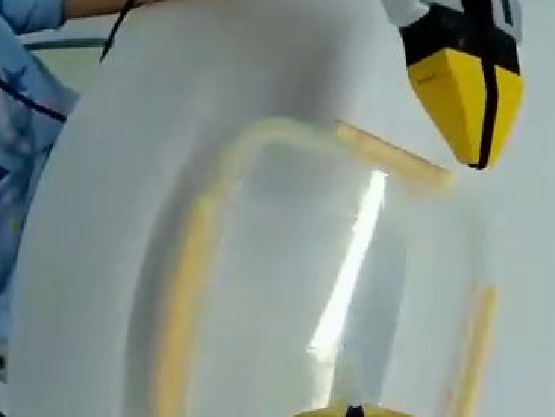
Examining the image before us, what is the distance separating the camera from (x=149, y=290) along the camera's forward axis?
180 mm

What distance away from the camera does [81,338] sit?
165mm

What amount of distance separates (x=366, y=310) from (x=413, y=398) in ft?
0.27

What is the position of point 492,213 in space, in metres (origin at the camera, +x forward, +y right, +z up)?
(0.241, 0.189, 0.003)

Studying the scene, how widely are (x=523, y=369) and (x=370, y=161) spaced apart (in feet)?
0.82

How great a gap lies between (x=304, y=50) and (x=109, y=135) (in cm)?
15.8

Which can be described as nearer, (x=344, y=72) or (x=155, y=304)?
(x=155, y=304)

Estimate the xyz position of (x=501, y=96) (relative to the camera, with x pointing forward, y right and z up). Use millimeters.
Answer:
(109, 92, 55)

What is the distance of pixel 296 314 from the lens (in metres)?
0.19

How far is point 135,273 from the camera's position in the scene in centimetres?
18.1

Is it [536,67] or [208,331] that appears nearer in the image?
[208,331]

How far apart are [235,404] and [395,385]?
11.3 centimetres

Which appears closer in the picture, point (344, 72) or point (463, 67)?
point (463, 67)

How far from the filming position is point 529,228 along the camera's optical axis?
249 mm

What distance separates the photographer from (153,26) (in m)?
0.22

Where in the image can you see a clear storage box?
(335, 278)

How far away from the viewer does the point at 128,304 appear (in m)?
0.18

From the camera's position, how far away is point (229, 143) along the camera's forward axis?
21.0cm
